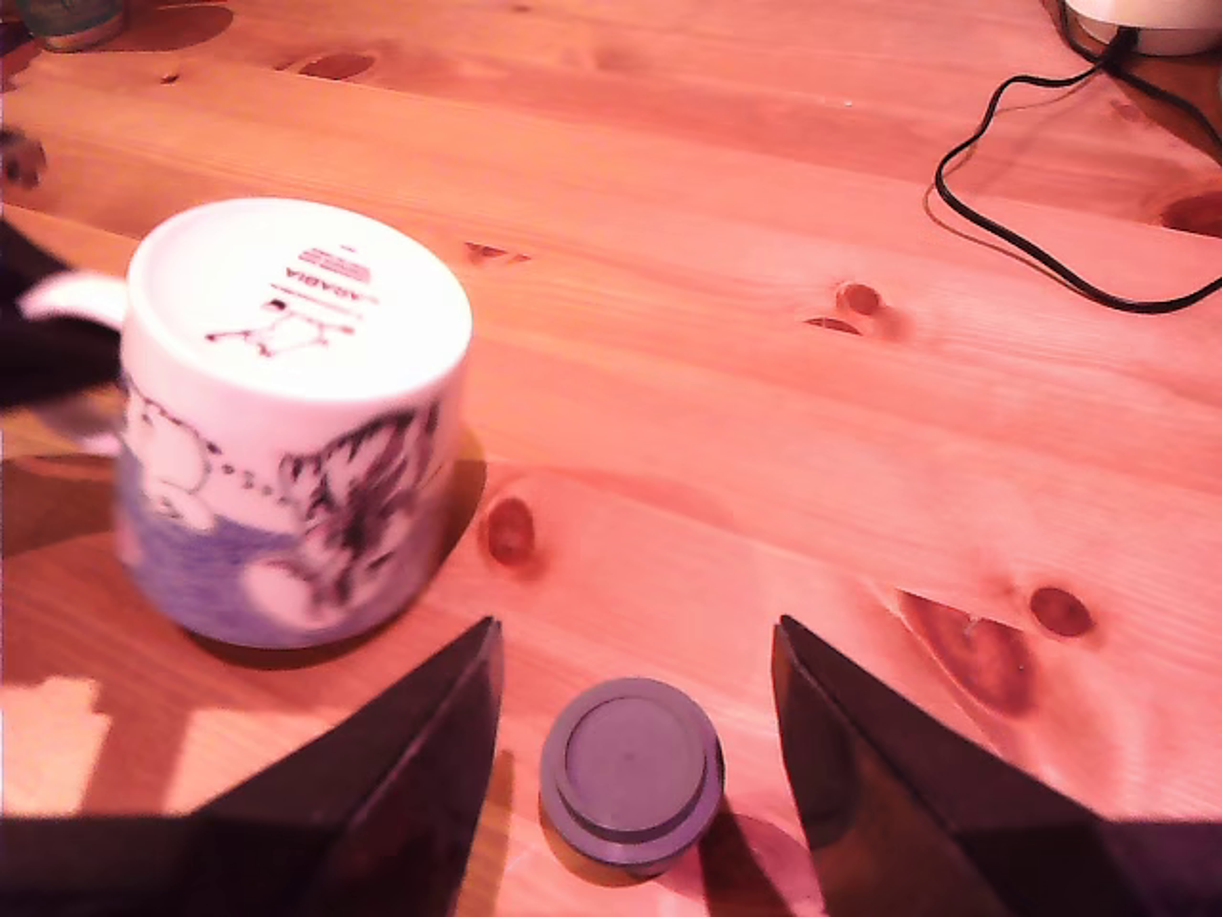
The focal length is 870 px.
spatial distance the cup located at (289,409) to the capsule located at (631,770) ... 10.1cm
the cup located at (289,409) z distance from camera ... 17.9cm
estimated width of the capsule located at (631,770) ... 3.7cm
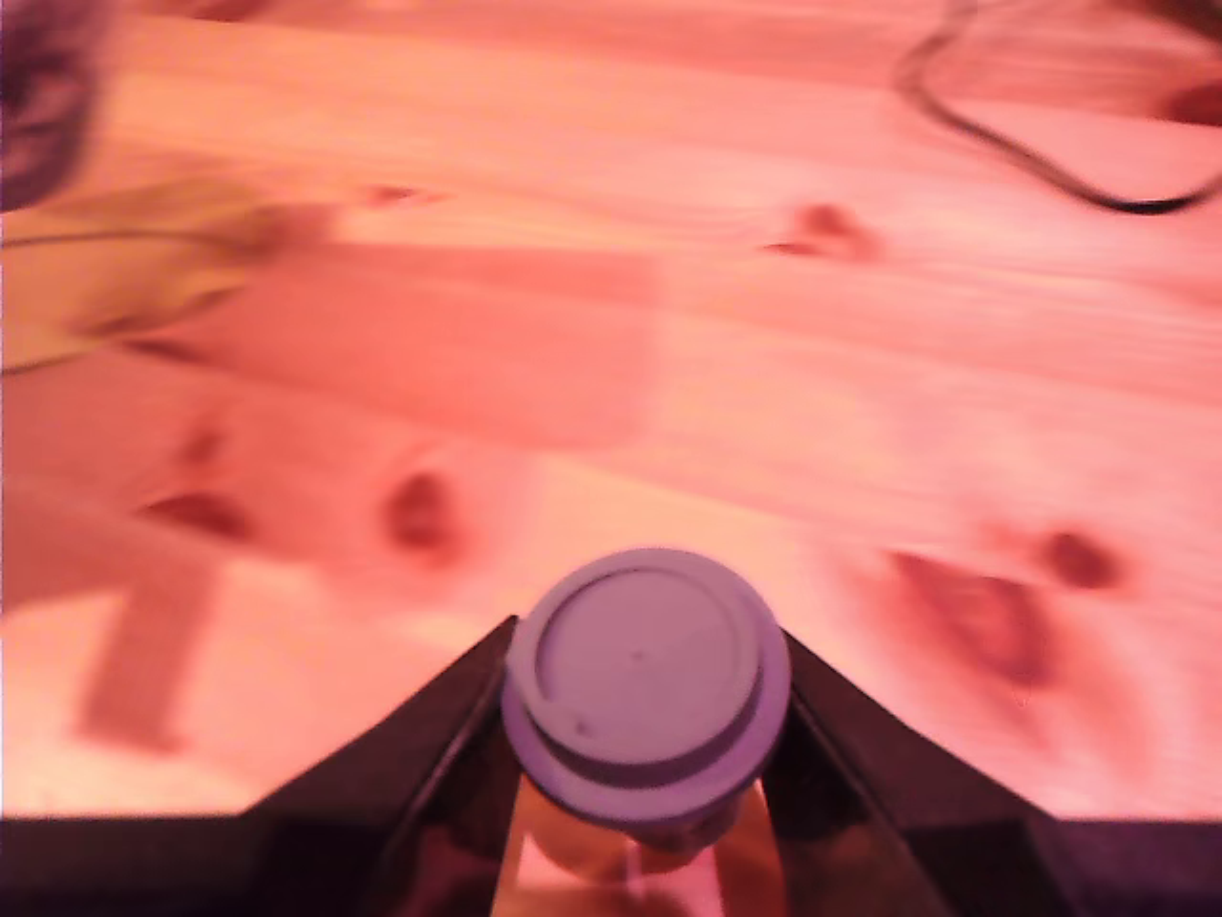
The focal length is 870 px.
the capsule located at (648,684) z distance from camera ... 10.0cm
